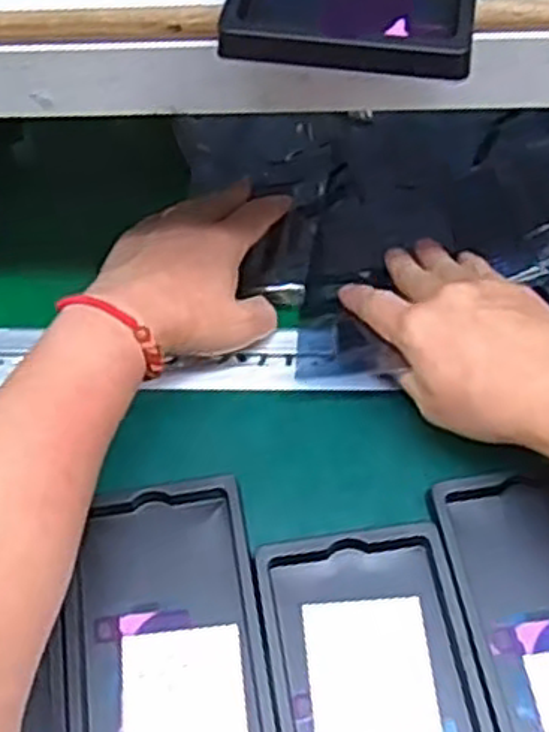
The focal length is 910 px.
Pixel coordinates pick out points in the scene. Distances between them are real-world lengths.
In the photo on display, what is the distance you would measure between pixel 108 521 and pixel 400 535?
0.149 metres

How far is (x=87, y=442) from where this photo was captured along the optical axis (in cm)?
41.3

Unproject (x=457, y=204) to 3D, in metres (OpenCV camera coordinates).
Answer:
(0.113, -0.101, 0.565)

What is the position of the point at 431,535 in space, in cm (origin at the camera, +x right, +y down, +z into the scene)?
(7.7, 8.2, 46.3)

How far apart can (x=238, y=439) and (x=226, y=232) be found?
117 millimetres

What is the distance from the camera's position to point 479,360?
44.0cm

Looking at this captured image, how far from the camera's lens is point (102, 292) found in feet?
1.537

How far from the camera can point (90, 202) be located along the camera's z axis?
0.592 meters

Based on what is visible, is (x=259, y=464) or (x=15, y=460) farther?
(x=259, y=464)

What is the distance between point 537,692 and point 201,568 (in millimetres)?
167

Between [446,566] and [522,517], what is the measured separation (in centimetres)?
5.1

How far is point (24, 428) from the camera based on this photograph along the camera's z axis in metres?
0.385

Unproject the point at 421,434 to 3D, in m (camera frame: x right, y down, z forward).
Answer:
(0.078, 0.036, 0.499)

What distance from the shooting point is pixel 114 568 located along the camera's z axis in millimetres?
468

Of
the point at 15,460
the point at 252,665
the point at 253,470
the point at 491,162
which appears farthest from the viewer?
the point at 491,162

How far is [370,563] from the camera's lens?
468 millimetres

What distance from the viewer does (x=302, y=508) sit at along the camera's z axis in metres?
0.484

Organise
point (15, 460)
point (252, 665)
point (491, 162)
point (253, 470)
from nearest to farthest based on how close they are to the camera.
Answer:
point (15, 460)
point (252, 665)
point (253, 470)
point (491, 162)

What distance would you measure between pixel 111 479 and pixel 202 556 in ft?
0.214

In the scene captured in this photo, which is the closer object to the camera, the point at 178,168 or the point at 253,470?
the point at 253,470

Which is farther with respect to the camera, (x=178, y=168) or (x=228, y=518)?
(x=178, y=168)

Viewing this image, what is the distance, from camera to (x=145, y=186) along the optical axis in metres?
0.597

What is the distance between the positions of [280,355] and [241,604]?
14.7 cm
